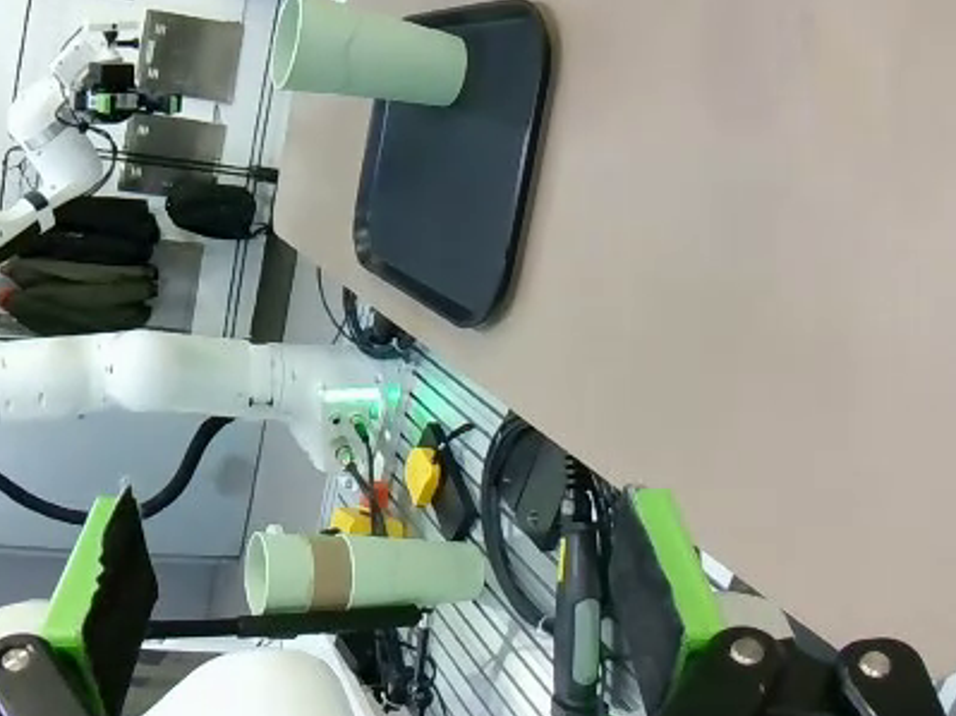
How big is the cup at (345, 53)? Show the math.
Real span ≈ 17.4 cm
Edges: (273, 36), (464, 83)
Span in pixels = √((464 - 273)² + (83 - 36)²) = 197 px
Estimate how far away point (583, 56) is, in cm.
57.5
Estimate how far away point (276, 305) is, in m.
4.605
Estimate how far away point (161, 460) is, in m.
4.335
